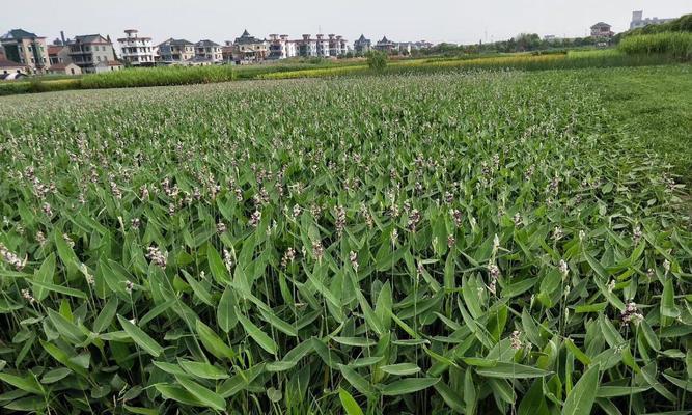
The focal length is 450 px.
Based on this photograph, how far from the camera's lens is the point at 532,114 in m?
7.22

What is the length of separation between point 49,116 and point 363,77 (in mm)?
15604

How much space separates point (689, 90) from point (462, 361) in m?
13.1

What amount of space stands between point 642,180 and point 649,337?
3.35 meters

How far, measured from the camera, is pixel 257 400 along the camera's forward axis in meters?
1.46

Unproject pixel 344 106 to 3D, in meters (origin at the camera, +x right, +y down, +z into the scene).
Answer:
(-0.02, -2.06, 9.07)

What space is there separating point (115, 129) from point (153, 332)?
6.70 metres

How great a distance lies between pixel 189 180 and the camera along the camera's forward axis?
395cm

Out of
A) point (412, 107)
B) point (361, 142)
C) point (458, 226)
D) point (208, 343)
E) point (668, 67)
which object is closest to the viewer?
point (208, 343)

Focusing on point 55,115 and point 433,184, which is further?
point 55,115

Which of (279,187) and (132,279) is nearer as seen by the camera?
(132,279)

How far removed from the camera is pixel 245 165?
4270 millimetres

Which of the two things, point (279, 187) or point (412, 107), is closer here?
point (279, 187)

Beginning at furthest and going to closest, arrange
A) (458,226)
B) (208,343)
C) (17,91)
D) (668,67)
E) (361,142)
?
(17,91) → (668,67) → (361,142) → (458,226) → (208,343)

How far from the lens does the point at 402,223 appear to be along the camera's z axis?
2621 mm

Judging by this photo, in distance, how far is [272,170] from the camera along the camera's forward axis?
13.5 ft

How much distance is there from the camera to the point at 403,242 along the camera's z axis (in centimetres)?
262

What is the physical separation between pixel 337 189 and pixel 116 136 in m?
4.45

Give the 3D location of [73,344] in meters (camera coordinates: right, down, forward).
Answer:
(-1.04, 0.52, 1.70)

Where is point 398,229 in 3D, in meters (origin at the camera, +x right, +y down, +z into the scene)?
(0.32, 0.13, 2.69)

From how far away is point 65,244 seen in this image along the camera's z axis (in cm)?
209

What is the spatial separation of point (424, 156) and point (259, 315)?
3.27 metres

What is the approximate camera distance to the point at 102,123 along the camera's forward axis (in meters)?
8.57
